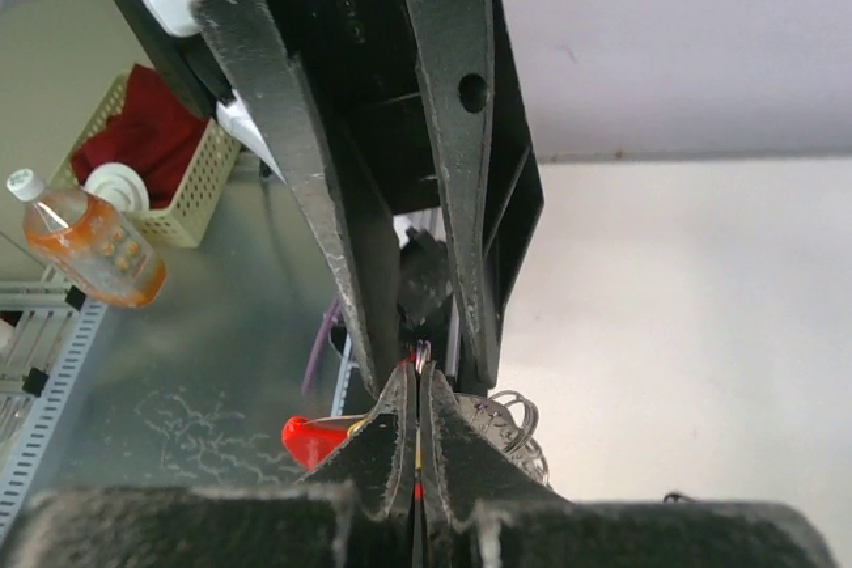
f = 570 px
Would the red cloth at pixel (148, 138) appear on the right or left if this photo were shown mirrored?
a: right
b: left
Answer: a
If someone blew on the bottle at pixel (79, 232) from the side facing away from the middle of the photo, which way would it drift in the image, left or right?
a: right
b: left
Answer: a
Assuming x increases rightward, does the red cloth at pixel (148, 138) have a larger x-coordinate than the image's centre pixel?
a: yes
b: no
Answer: b
